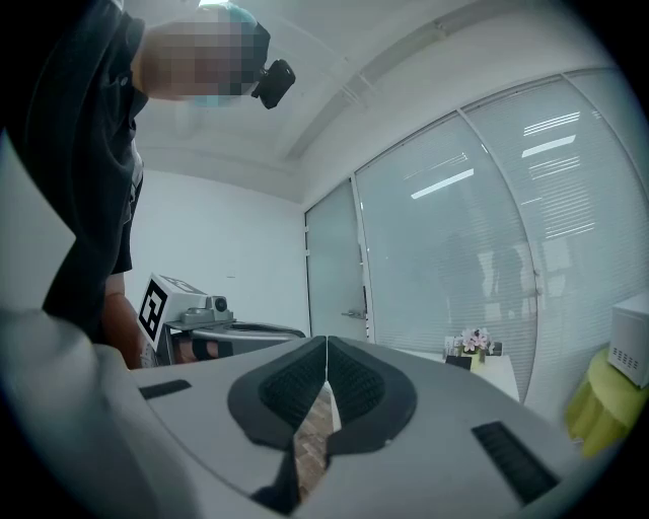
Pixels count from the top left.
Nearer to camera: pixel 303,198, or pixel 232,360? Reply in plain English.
That's pixel 232,360.
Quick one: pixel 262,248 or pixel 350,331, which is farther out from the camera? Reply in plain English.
Pixel 262,248 is the more distant one.
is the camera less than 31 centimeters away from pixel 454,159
No.
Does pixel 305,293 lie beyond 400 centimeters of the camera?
No.
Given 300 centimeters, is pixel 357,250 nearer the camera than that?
Yes.
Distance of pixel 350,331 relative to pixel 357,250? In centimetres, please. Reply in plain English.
It's about 73 centimeters.
